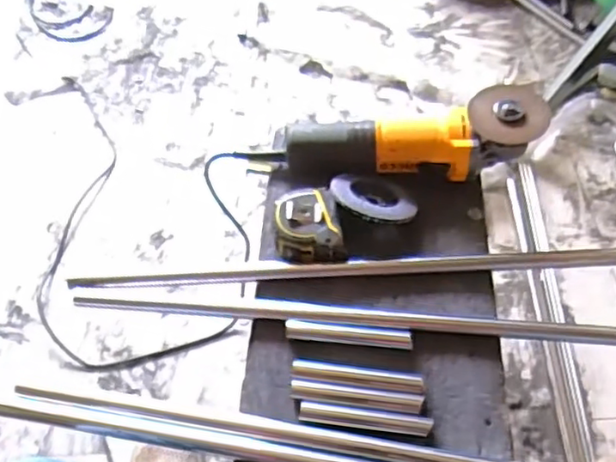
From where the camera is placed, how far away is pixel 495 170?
1.198 metres

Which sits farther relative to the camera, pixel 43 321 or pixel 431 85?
pixel 431 85

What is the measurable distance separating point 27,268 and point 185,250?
284mm

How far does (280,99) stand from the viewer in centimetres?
134.7

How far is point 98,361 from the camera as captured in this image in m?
1.046

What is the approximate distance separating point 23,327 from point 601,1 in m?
1.293

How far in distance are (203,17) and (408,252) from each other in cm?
101.6

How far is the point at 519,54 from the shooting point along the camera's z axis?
4.508ft

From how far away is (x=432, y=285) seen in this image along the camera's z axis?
66.6 cm

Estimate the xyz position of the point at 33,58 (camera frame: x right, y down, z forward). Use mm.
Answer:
(-617, -388, 1417)

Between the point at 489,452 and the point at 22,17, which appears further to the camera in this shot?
the point at 22,17

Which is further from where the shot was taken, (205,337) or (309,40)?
(309,40)

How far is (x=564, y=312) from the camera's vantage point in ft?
3.456

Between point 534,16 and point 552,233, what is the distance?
57.9 centimetres

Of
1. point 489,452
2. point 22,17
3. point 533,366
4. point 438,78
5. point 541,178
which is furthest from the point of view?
point 22,17

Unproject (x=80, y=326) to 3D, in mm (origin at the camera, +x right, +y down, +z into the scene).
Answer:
(-384, 162, 1062)

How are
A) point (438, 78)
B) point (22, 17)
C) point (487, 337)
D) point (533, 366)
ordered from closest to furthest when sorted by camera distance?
point (487, 337) → point (533, 366) → point (438, 78) → point (22, 17)

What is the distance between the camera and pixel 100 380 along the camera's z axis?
3.401 ft

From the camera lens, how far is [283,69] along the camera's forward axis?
139.3cm

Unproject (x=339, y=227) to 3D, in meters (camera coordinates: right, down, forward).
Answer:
(0.033, -0.003, 0.662)

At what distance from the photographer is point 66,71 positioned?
54.61 inches

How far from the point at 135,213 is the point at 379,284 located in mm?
671

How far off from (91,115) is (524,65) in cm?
93.0
